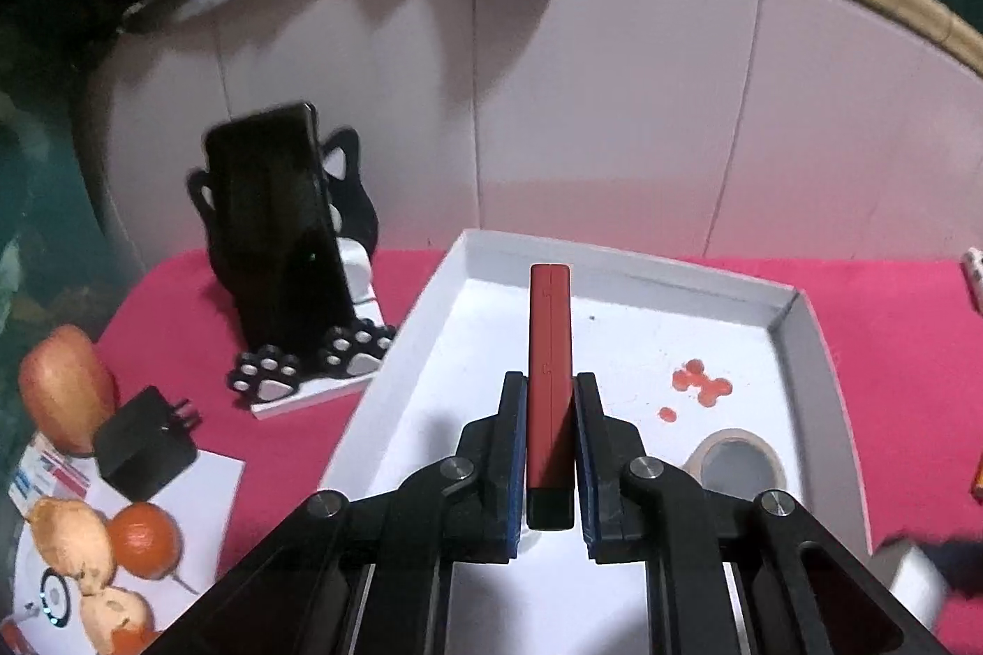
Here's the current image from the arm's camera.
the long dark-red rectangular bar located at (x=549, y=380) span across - 0.012 metres
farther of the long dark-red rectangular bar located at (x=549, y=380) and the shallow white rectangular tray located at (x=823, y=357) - The shallow white rectangular tray
